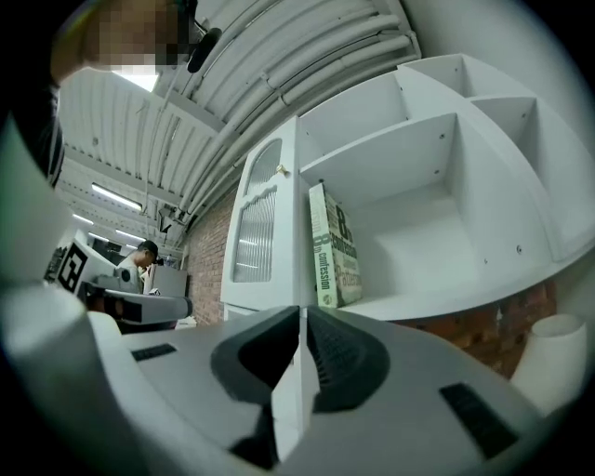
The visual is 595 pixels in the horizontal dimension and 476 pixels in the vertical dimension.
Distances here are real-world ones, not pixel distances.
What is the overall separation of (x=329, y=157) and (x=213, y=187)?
185.1 centimetres

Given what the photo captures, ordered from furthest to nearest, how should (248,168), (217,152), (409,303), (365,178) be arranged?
(217,152)
(248,168)
(365,178)
(409,303)

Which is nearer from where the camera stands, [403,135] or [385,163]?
[403,135]

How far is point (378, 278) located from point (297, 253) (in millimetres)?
258

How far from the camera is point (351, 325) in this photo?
0.215ft

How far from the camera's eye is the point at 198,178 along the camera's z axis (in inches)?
57.37

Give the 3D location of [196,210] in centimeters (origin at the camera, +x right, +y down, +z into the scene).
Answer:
(-175.1, -45.6, 202.7)

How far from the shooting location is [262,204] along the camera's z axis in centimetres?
37.7

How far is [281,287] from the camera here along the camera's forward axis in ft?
0.79

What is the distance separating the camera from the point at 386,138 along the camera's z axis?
231mm

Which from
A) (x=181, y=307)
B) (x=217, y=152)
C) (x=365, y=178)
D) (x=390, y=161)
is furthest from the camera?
(x=217, y=152)

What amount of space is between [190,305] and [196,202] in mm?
2355

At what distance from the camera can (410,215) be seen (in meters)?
0.34

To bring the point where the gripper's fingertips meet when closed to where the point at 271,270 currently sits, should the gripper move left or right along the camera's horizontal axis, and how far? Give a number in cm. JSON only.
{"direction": "left", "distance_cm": 5.0}

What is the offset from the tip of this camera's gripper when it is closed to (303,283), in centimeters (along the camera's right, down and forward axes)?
(1.2, 2.7, 13.4)

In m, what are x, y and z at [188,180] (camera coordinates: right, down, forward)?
(-1.902, -0.962, 1.907)

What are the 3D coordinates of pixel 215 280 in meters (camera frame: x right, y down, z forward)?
(-0.821, 0.411, 1.198)

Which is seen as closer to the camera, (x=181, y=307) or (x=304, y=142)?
(x=181, y=307)

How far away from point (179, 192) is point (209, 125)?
1.79m

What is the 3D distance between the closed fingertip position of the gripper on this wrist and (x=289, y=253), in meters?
0.15

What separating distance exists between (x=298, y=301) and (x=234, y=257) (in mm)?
262

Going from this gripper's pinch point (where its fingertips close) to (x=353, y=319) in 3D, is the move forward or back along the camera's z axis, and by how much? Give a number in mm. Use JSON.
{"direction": "back", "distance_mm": 33}

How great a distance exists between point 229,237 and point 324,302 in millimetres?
372

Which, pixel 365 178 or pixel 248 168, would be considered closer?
pixel 365 178

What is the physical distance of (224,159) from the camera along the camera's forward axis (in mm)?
1256

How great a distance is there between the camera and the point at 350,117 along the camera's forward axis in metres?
0.42

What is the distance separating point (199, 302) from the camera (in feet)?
4.53
